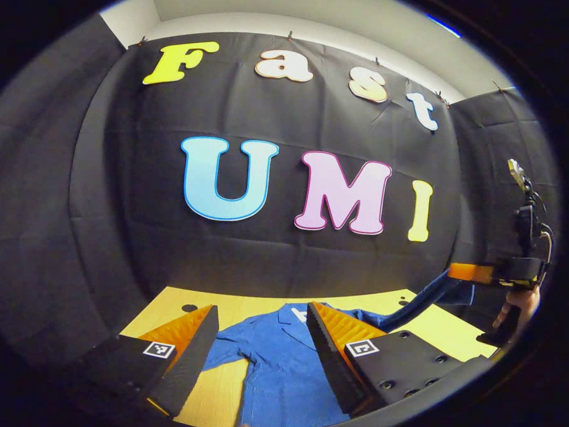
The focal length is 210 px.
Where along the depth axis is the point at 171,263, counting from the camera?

Depth: 63.9 cm.

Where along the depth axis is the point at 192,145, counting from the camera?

Depth: 58.0 cm.

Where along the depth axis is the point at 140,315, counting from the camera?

Depth: 42.1 cm.

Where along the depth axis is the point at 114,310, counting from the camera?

Depth: 53.5 cm.

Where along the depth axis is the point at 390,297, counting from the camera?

Depth: 76.0 cm.

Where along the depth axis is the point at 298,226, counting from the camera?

Depth: 69.3 cm.

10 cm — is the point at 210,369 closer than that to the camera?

no

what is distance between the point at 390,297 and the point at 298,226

Estimated: 58.3 cm.

